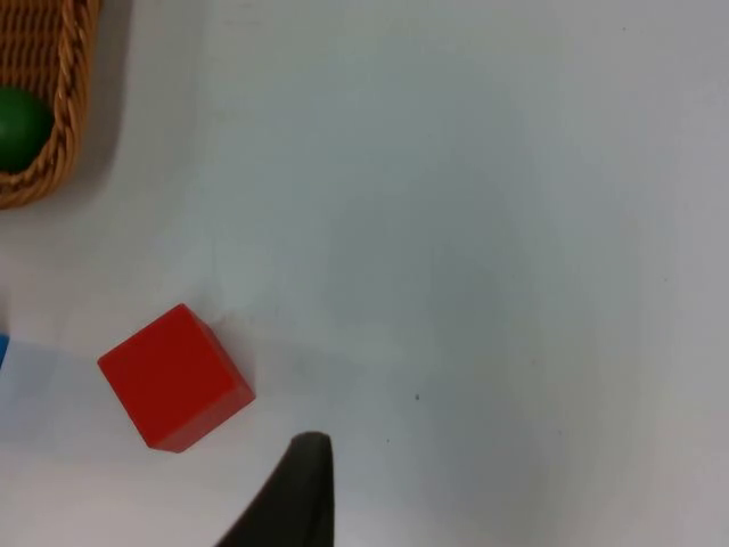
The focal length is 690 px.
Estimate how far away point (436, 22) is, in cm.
43.4
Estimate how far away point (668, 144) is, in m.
0.405
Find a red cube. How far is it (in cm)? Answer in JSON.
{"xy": [173, 377], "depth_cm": 32.2}
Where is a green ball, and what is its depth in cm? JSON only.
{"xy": [19, 124], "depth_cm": 35.9}
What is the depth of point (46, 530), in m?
0.352
